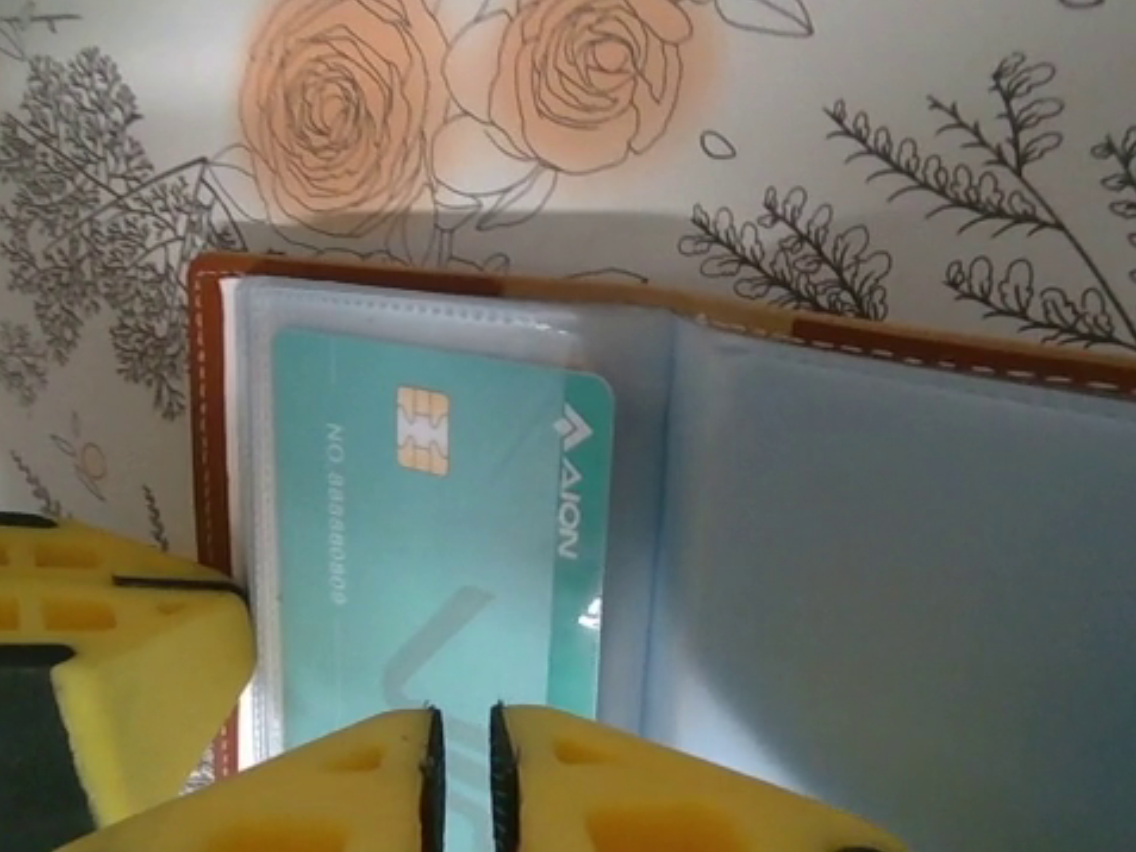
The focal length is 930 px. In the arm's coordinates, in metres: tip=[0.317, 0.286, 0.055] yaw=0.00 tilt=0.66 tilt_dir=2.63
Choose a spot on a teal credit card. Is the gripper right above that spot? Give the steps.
Teal credit card: at (441, 477)
Where the gripper would land: (578, 662)
Offset right in the image ≈ -0.019 m
Offset up in the image ≈ 0.021 m
Image right, in the arm's axes = (cos(yaw), sin(yaw)) = (cos(0.00), sin(0.00)) = (1.000, 0.000)
Image up, in the arm's axes = (-sin(yaw), cos(yaw)) = (0.000, 1.000)
Move = offset right × image right + offset up × image up = -0.019 × (1.000, 0.000) + 0.021 × (0.000, 1.000) = (-0.019, 0.021) m
Goal = tip + move = (0.317, 0.286) + (-0.019, 0.021) = (0.298, 0.307) m
Length of the move = √((-0.019)² + 0.021²) = 0.028 m
Lined up (within 0.02 m)? 0.028 ≥ 0.02, so no
